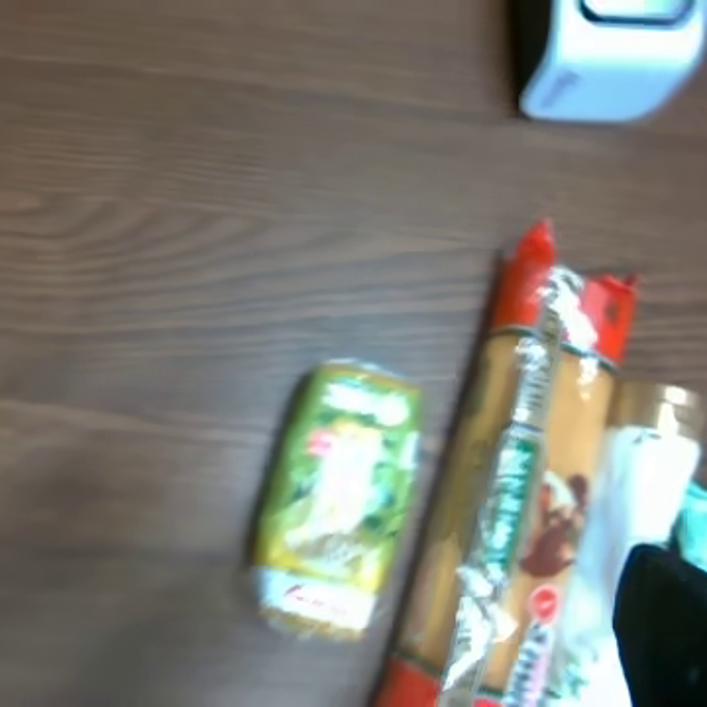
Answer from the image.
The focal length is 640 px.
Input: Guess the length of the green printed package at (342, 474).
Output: The maximum extent of the green printed package at (342, 474) is roughly 0.135 m.
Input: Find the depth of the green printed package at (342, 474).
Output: From the viewpoint of this photo, the green printed package at (342, 474) is 0.327 m away.
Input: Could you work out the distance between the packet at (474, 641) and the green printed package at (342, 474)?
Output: The green printed package at (342, 474) lies at a distance from the packet at (474, 641) of about 0.101 m.
